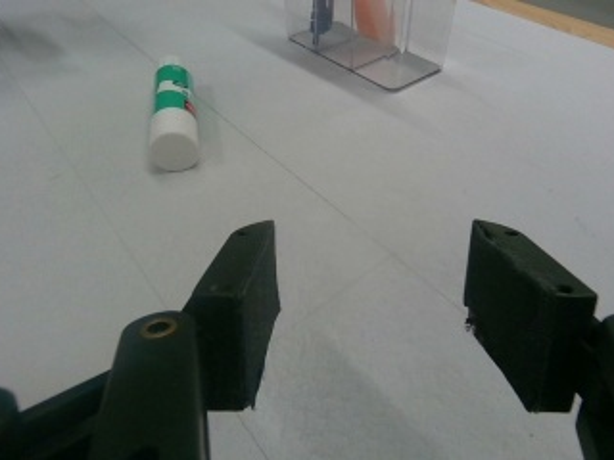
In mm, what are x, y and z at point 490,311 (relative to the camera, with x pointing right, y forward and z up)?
(40, 89, -18)

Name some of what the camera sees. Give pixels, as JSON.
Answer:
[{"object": "clear box", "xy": [373, 37]}]

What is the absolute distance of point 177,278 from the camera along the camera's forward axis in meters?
0.188

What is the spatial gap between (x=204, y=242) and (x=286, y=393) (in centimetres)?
8.5

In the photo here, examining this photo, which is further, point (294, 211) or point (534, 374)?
point (294, 211)

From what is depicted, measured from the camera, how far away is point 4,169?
0.247 metres

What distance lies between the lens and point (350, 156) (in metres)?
0.243

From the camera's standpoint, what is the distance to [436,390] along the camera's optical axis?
148 mm

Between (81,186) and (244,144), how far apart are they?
0.092m

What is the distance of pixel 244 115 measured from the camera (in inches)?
10.85

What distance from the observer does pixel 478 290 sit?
0.094 metres

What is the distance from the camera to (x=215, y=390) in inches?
2.98

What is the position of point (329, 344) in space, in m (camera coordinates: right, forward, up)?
(0.009, 0.162, -0.044)

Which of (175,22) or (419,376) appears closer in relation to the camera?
(419,376)

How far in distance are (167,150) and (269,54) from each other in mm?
156

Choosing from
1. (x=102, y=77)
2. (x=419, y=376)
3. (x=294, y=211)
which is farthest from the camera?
(x=102, y=77)

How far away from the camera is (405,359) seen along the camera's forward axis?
15.6 centimetres

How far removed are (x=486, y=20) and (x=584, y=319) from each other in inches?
15.40
